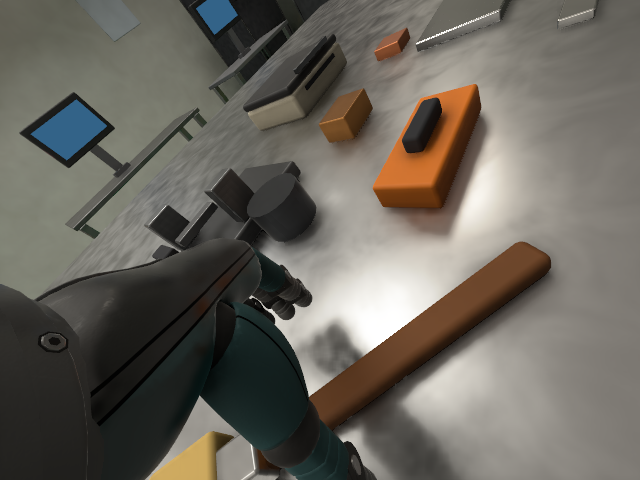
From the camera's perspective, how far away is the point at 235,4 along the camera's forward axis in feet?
11.280

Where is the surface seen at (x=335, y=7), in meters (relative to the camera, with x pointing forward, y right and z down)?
(1.219, 0.068, -1.014)

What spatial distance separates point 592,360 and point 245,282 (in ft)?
0.552

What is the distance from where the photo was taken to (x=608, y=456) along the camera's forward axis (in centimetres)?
11.6

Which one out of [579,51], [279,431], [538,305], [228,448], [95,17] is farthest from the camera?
[95,17]

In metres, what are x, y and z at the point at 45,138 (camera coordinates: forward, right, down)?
(2.203, -2.162, -0.799)

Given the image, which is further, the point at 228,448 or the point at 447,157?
the point at 447,157

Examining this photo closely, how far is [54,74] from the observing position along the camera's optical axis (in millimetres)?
3348

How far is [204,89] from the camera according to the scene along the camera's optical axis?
4619 mm

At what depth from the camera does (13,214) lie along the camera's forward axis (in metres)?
3.211

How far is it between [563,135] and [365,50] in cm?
53.3

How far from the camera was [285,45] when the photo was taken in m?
1.313

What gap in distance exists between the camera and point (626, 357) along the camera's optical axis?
130mm

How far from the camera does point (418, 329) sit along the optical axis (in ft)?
0.564

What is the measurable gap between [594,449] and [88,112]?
129.31 inches

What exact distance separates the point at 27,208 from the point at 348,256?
461.4 cm

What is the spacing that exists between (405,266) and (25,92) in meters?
4.846

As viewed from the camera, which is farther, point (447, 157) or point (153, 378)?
point (447, 157)

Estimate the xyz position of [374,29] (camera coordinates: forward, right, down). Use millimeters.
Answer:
(687, 134, -517)

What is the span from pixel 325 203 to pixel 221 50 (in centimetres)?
485.5

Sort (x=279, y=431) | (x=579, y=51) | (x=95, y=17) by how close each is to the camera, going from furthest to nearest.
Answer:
1. (x=95, y=17)
2. (x=579, y=51)
3. (x=279, y=431)

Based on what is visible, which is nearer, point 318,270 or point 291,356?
point 291,356

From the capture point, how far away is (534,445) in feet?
0.421
